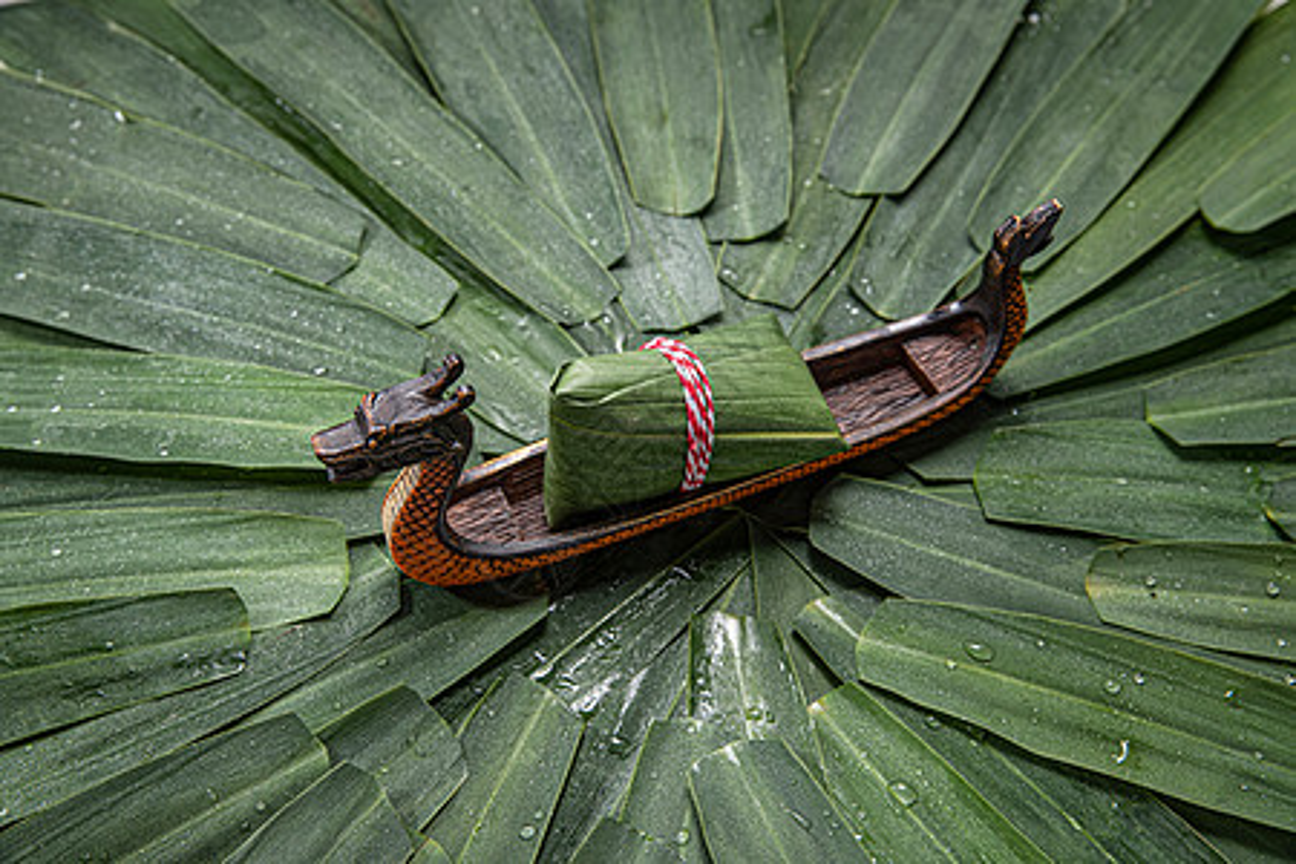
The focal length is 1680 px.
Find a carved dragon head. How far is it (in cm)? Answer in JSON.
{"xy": [398, 427], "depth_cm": 50.3}
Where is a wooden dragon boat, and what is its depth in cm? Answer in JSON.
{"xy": [514, 485], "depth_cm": 57.8}
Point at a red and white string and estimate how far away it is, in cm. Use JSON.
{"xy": [692, 407], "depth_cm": 55.3}
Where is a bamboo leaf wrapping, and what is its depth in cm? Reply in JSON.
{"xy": [652, 419], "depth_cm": 54.6}
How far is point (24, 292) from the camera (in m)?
0.61
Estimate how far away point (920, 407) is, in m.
0.60
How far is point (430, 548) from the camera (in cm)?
53.8
